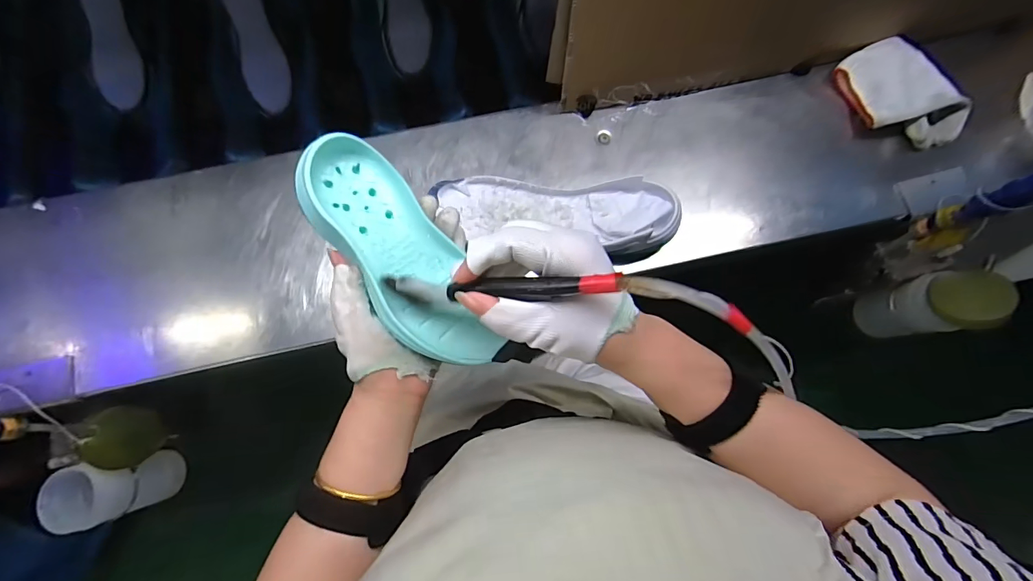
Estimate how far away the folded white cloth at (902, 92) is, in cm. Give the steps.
Opposite edges: (858, 50), (948, 143)
True size ≈ 15.2 cm
Size in pixels = √((948 − 858)² + (143 − 50)²) = 129 px
Focal length ≈ 440 px
Depth = focal length × true size ÷ size in pixels = 440 × 15.2 ÷ 129 = 51.8 cm
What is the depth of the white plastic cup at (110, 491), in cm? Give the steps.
Opposite edges: (35, 510), (186, 467)
True size ≈ 19.4 cm
Size in pixels = √((186 − 35)² + (510 − 467)²) = 157 px
Depth = focal length × true size ÷ size in pixels = 440 × 19.4 ÷ 157 = 54.4 cm
